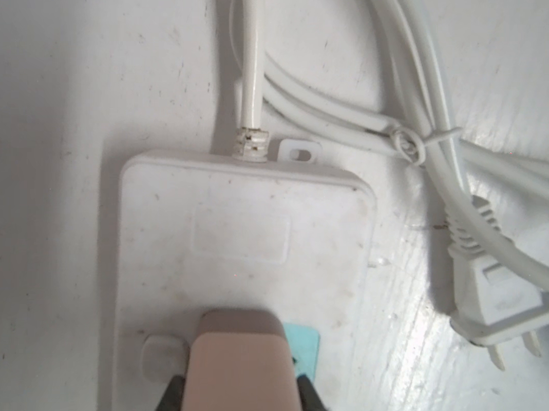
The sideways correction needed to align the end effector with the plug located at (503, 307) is 8.9 centimetres to the right.
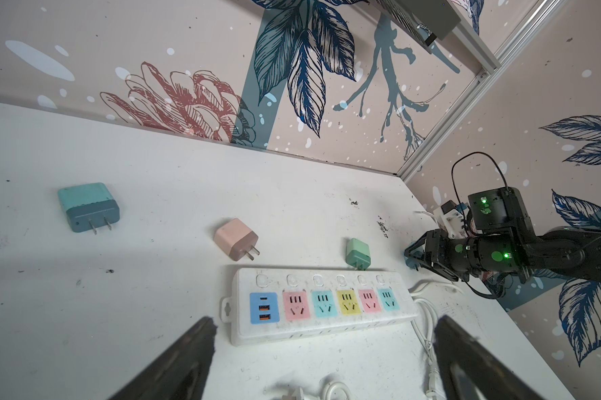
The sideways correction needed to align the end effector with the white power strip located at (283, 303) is 4.8 centimetres to the left.
